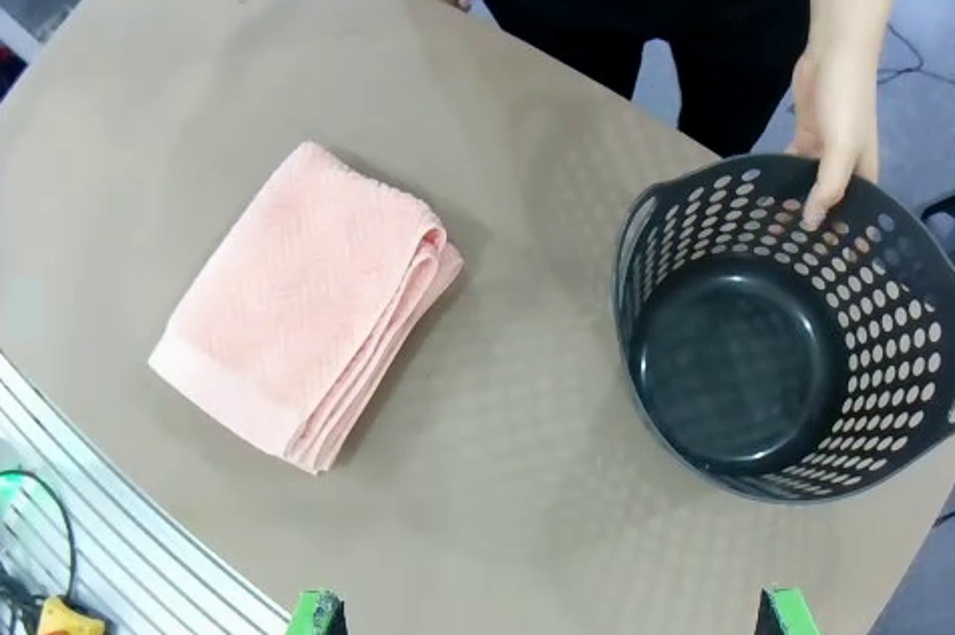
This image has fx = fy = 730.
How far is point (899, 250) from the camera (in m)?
0.49
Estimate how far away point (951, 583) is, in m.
1.49
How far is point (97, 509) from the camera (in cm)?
81.2
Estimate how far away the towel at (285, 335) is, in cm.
64.1
